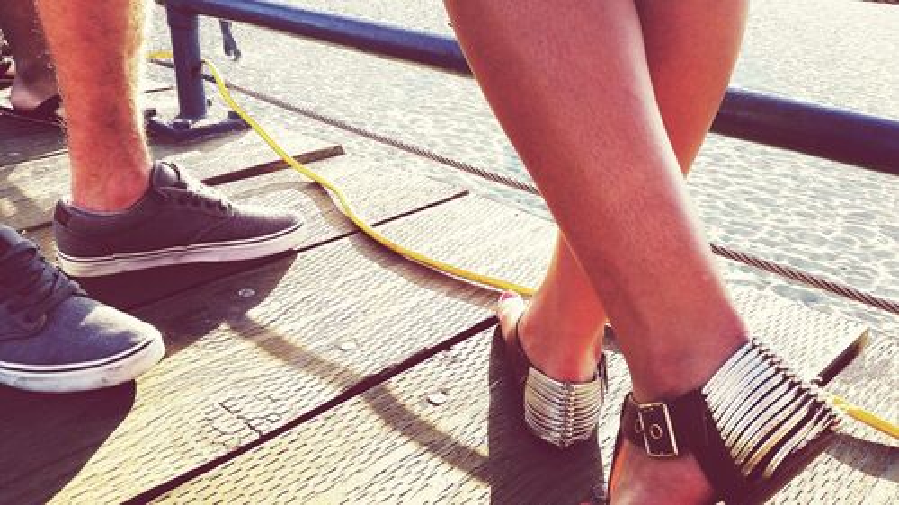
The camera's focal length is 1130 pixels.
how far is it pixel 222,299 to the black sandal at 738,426 approx. 25.7 inches
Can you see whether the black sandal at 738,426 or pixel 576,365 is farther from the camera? pixel 576,365
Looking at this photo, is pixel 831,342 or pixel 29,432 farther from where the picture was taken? pixel 831,342
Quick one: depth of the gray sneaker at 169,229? approx. 50.4 inches
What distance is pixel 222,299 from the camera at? approx. 49.6 inches
